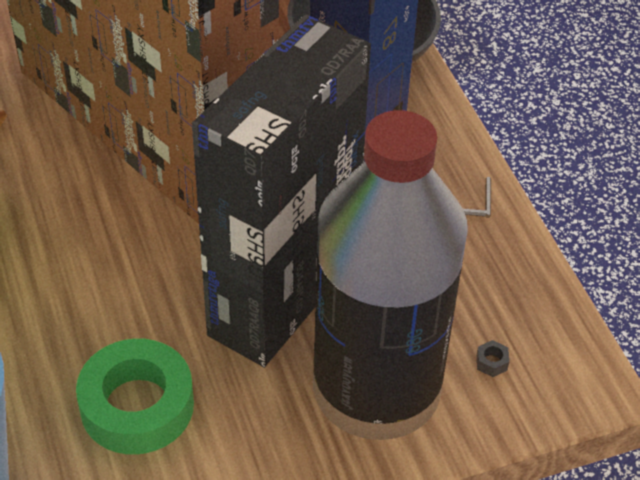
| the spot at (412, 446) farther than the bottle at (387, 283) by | 9.3 centimeters. |
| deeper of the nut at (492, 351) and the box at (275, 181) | The nut. |
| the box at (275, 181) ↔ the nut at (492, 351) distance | 17.3 centimeters. |
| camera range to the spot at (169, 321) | 71.3 centimeters. |
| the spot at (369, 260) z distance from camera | 56.9 centimeters. |
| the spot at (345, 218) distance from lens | 57.3 centimeters. |
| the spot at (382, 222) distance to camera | 56.2 centimeters. |
